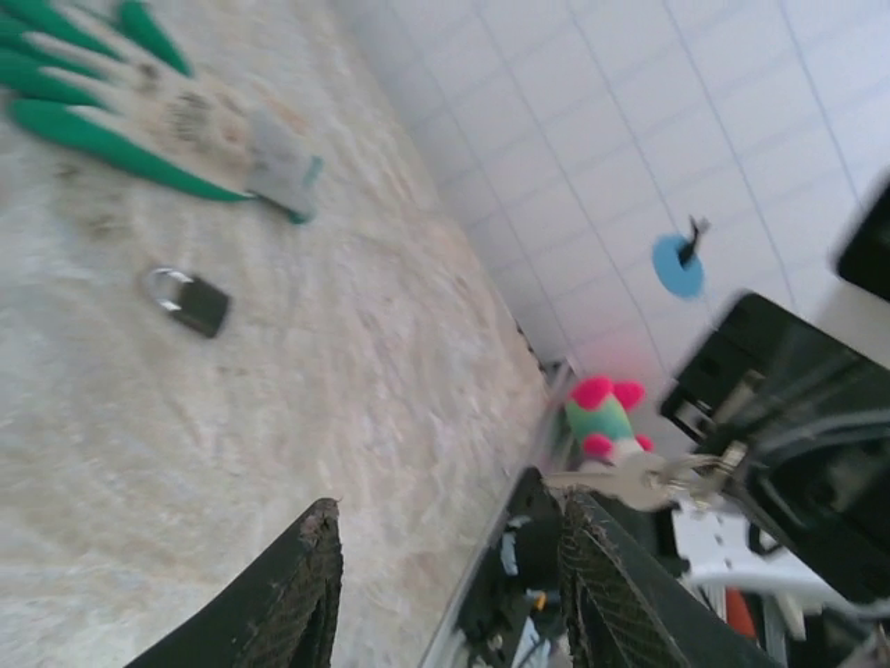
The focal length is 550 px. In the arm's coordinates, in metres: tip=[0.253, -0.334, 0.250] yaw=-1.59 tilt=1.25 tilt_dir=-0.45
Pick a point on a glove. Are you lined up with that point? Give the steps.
Glove: at (125, 105)
Going straight down, the gripper lands at: (0, 616)
Gap right in the image ≈ -0.044 m (measured in the arm's xy plane; from this camera angle, the point appears right of the landing spot)
Gap up in the image ≈ 0.270 m
Image right, in the arm's axes = (cos(yaw), sin(yaw)) = (cos(-1.59), sin(-1.59)) = (-0.019, -1.000)
Image up, in the arm's axes = (-sin(yaw), cos(yaw)) = (1.000, -0.019)
Move = gap right × image right + gap up × image up = -0.044 × (-0.019, -1.000) + 0.270 × (1.000, -0.019) = (0.271, 0.039) m
Target = tip + move = (0.253, -0.334) + (0.271, 0.039) = (0.524, -0.295) m
Distance to move = √(0.271² + 0.039²) = 0.274 m
Lined up (within 0.02 m)? 0.274 ≥ 0.02, so no
